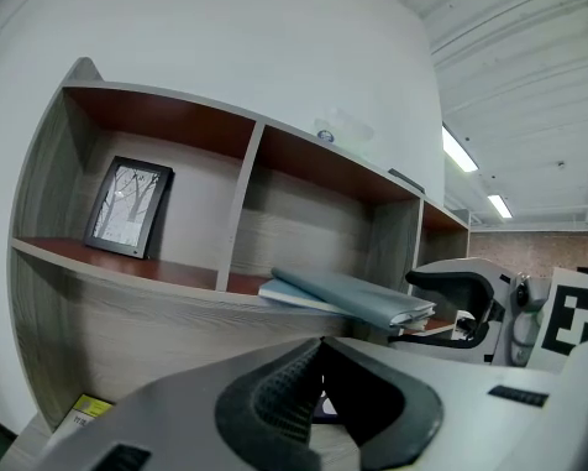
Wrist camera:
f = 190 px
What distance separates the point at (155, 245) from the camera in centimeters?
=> 28.5 cm
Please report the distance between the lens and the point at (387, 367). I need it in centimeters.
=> 5.8 cm
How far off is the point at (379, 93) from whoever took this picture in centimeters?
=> 45.4 cm
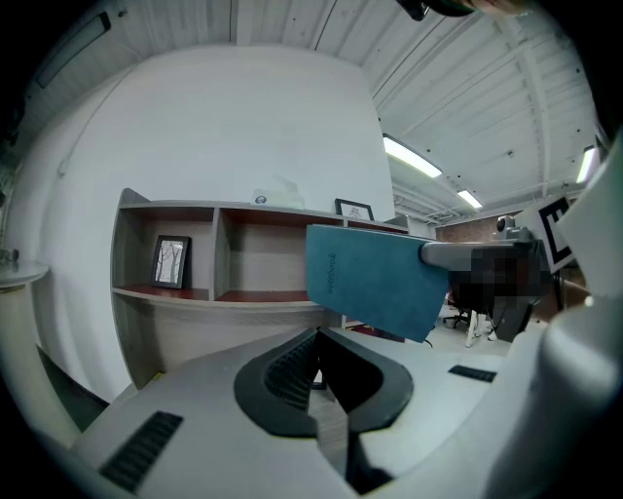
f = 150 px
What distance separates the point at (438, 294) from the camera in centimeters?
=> 13.4 cm
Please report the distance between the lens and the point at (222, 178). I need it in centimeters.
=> 40.4 cm
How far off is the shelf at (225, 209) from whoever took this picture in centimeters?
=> 29.5 cm
